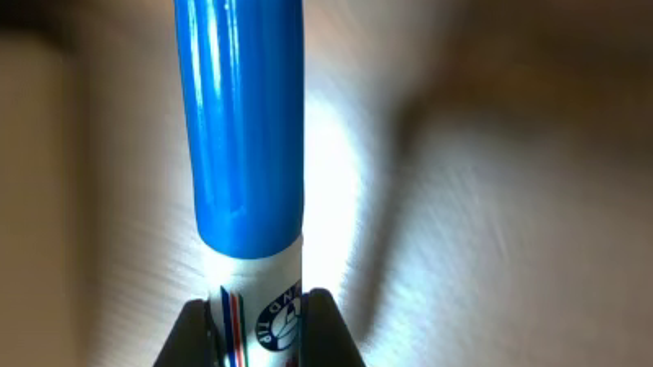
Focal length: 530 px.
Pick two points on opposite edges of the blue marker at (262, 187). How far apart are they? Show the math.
Real size: about 1.5 cm
Edge pixels: (195, 187), (302, 187)
Size in the image = 302 - 195 = 107 px
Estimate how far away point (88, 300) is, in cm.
19.5
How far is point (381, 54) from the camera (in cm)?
13.1
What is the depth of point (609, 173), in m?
0.117
